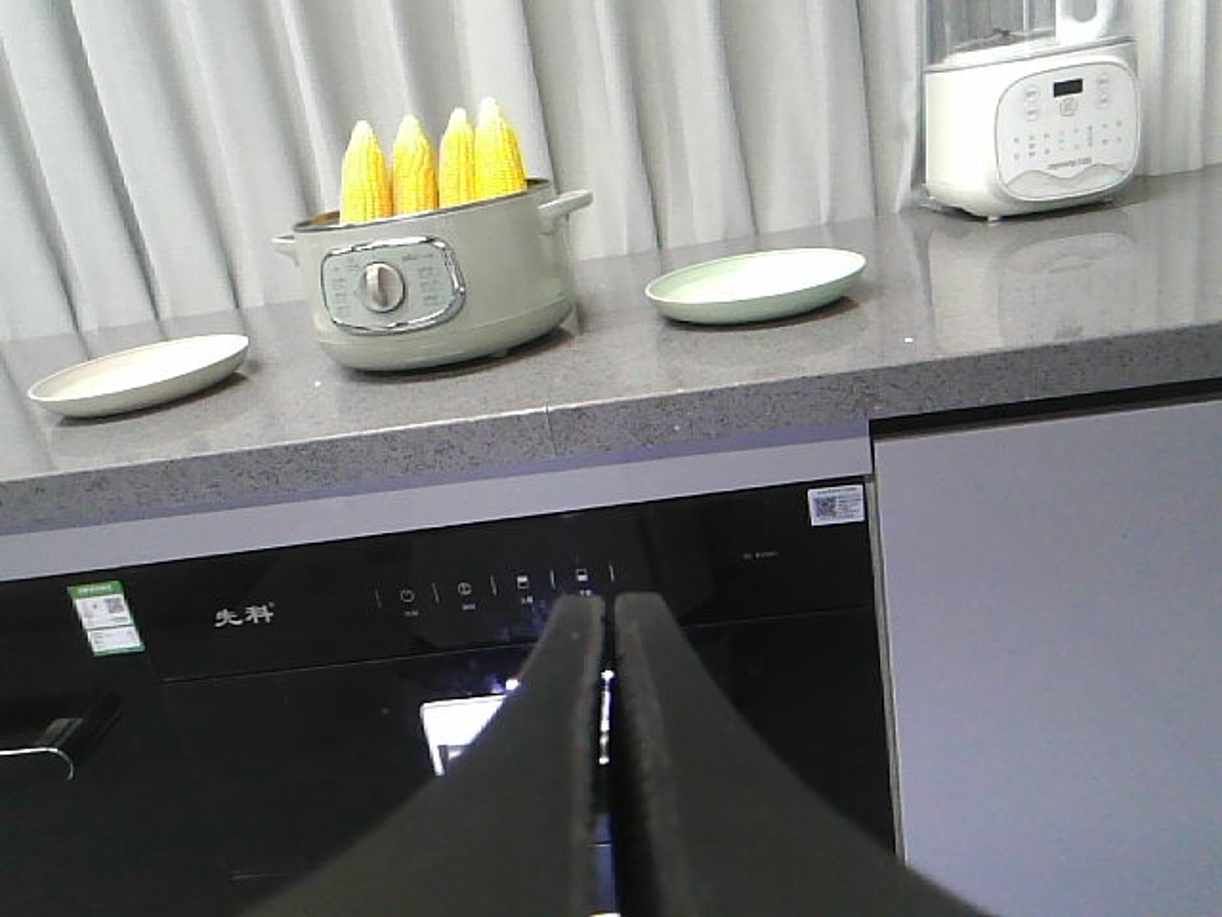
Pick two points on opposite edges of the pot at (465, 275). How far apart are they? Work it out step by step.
Real size ≈ 22.9 cm
Edges: (308, 301), (568, 259)
Apparent size = √((568 − 308)² + (301 − 259)²) = 263 px
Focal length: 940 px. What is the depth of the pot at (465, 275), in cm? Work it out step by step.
Depth = focal length × real size / apparent size = 940 × 22.9 / 263 = 81.8 cm
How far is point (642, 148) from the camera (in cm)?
122.5
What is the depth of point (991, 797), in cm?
78.3
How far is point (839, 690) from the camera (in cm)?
75.9
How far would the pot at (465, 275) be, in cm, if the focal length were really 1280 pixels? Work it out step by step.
Depth = focal length × real size / apparent size = 1280 × 22.9 / 263 = 111.5 cm
